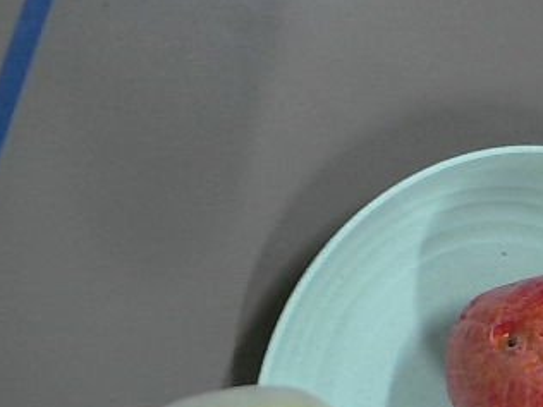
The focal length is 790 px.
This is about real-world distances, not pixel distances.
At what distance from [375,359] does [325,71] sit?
0.393 ft

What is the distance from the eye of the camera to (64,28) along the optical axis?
11.81 inches

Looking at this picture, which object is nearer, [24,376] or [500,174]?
[24,376]

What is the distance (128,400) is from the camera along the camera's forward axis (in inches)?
12.17

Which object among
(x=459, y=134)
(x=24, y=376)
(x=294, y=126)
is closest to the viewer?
(x=24, y=376)

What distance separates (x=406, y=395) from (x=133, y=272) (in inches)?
4.85

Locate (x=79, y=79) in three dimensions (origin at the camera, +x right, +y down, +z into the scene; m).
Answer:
(-0.075, -0.048, 0.302)

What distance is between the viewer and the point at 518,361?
0.280 metres

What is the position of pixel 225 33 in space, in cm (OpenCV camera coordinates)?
(-1.8, -6.9, 31.8)

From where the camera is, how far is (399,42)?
340 mm

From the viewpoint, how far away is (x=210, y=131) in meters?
0.317

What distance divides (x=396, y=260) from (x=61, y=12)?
0.167 m

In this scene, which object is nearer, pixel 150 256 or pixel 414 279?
pixel 150 256

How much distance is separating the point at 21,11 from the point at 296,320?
0.158 meters

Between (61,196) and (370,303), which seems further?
(370,303)

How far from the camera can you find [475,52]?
350mm

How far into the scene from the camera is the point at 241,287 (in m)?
0.321

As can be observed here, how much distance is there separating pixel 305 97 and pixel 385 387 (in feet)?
0.403

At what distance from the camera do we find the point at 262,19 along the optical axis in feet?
1.059

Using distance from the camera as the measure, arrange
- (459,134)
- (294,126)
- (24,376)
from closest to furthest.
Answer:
(24,376) → (294,126) → (459,134)

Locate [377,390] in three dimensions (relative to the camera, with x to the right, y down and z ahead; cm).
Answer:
(4.2, 7.6, 33.2)

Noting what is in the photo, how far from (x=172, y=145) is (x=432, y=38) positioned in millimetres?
122

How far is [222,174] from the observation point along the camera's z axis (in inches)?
12.55
